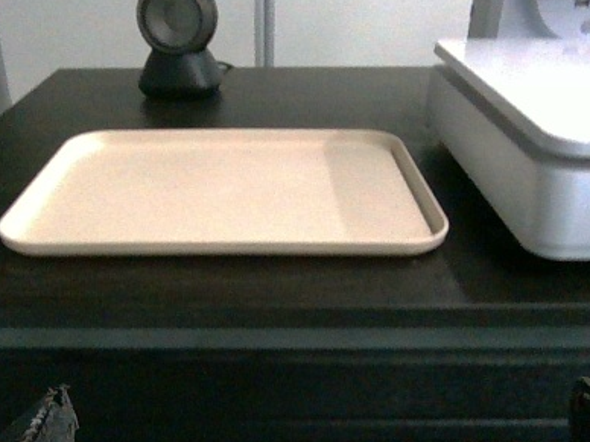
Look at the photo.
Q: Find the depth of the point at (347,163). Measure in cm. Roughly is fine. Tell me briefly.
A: Around 54 cm.
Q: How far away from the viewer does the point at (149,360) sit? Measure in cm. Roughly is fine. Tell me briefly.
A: Looks like 36 cm.
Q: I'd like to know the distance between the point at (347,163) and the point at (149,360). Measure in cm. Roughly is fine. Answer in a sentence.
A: It comes to 26 cm.
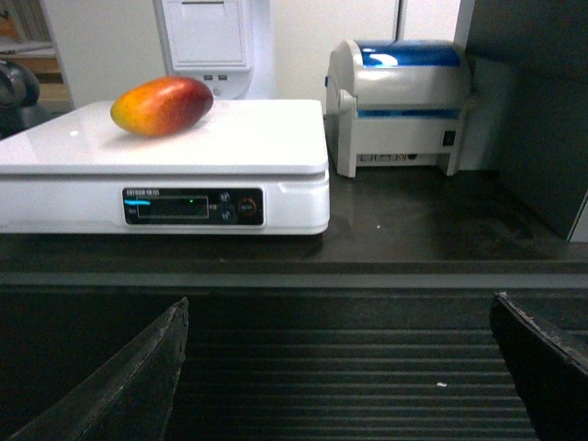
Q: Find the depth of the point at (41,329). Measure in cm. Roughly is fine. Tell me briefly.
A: Around 39 cm.
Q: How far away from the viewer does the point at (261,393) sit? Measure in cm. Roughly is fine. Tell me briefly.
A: Looks like 43 cm.
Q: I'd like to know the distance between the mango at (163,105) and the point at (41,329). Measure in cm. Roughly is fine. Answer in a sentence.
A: It comes to 27 cm.
